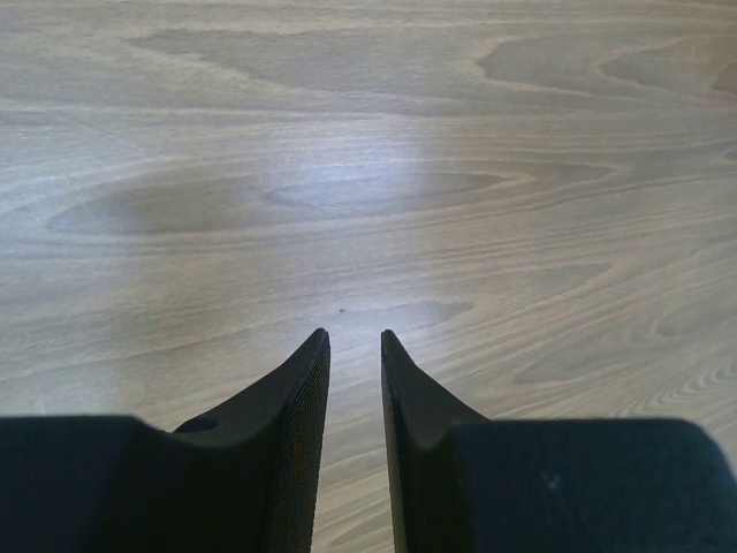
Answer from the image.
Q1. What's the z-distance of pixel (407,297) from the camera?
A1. 0.277 metres

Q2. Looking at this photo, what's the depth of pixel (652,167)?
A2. 0.355 metres

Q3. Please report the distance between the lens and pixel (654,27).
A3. 0.333 metres

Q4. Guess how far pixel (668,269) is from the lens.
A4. 0.382 metres

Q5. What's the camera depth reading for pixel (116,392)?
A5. 0.216 metres

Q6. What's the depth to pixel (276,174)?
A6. 0.233 metres

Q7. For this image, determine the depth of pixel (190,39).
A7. 0.207 metres

